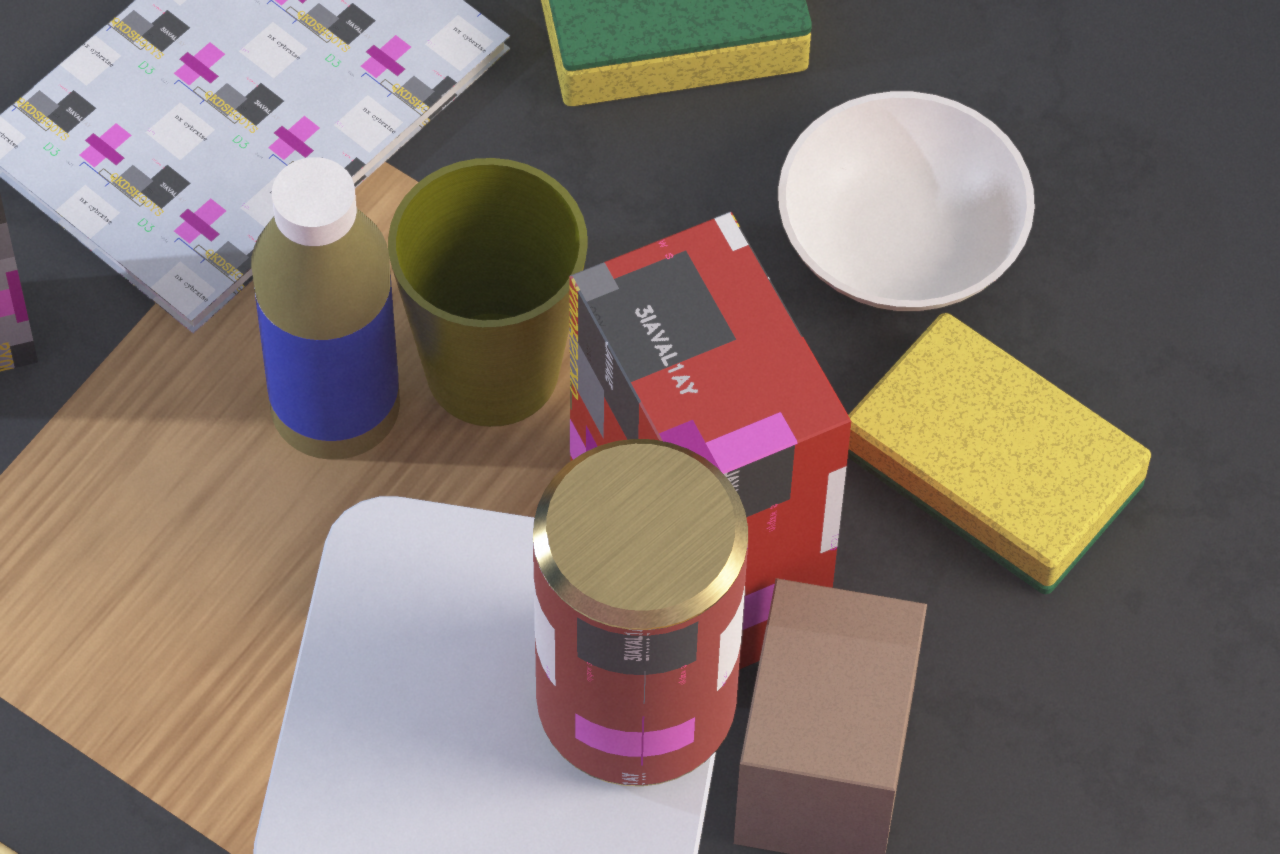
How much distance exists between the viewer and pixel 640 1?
66.76 inches

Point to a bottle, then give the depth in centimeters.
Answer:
(325,315), 153.1 centimeters

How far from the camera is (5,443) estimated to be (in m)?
1.627

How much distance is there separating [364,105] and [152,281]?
0.386 feet

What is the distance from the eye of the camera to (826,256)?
166.4 cm

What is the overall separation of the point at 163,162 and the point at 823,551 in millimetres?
338

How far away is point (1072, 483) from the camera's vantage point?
1.595 m

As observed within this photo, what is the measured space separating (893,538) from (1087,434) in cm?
8.5

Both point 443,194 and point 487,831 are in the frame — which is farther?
point 443,194

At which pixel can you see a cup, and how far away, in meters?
(488, 270), 1.632 meters

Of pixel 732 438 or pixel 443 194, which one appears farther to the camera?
pixel 443 194

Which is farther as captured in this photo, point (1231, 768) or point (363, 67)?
point (363, 67)

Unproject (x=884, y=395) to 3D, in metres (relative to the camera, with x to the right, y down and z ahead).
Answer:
(0.095, -0.012, 1.613)

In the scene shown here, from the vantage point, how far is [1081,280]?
1670 millimetres

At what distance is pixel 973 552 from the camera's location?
160.8 centimetres

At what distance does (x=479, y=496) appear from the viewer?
1617 millimetres

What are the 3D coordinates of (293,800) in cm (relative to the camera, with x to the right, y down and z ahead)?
(-11.3, 12.2, 135.7)

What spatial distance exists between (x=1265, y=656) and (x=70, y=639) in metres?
0.456

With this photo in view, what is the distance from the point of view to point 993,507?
1589 mm
